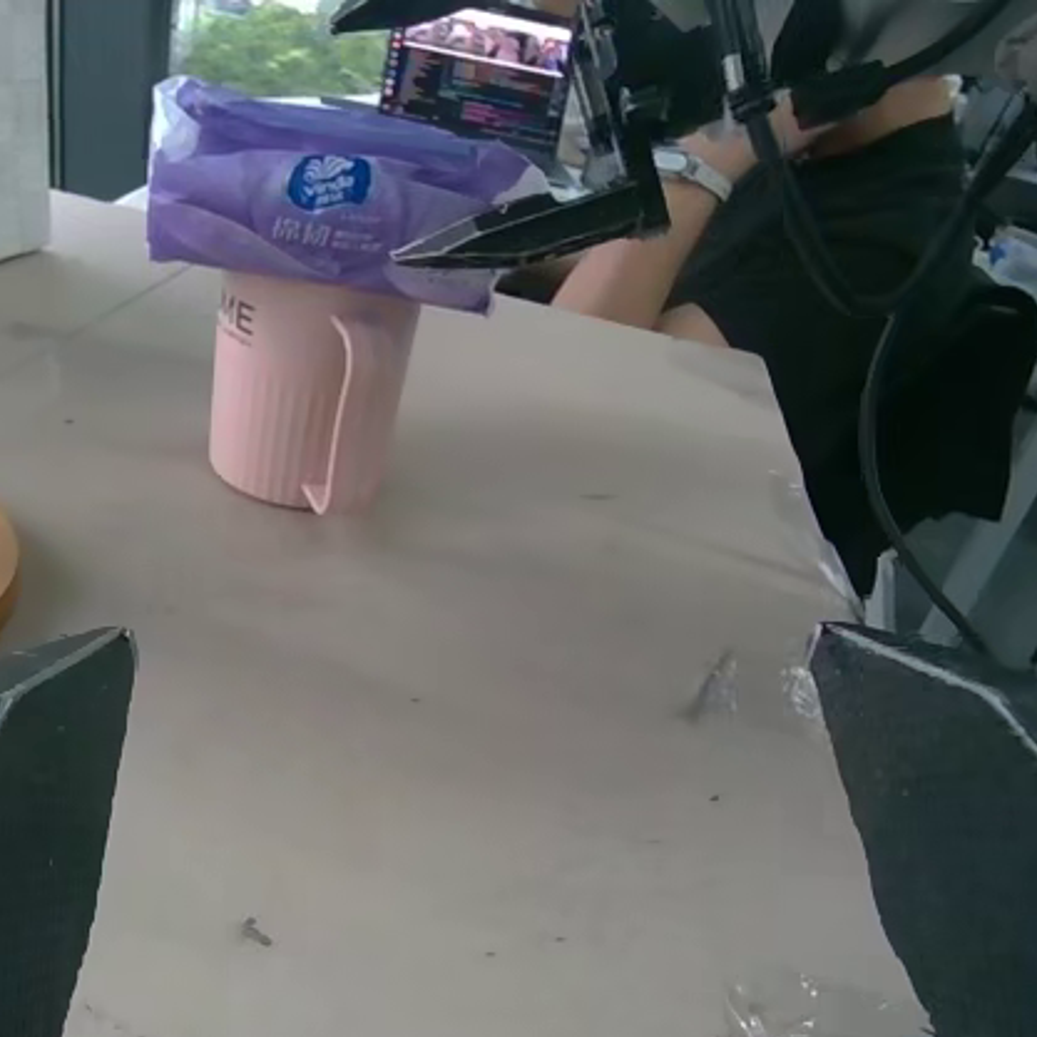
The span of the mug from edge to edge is 0.074 m.
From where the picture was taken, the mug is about 0.361 m away.
